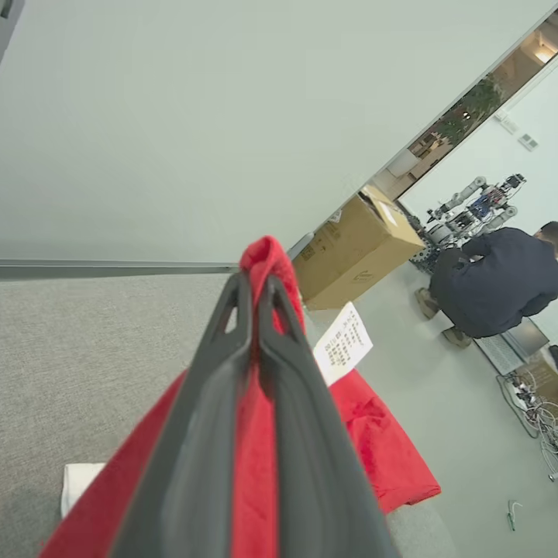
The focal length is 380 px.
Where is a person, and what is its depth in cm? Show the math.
Pixel: (494, 282)
Opposite edges: (481, 234), (518, 324)
Size in pixels = sqrt((518 - 481)**2 + (324 - 234)**2) = 97 px
True size ~ 54.6 cm
Depth = focal length * true size / size in pixels = 380 * 54.6 / 97 = 213.9 cm
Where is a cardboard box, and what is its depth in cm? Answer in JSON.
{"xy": [357, 248], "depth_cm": 117.0}
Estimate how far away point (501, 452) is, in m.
1.843
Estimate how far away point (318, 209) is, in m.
1.044
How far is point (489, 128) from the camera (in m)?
3.218
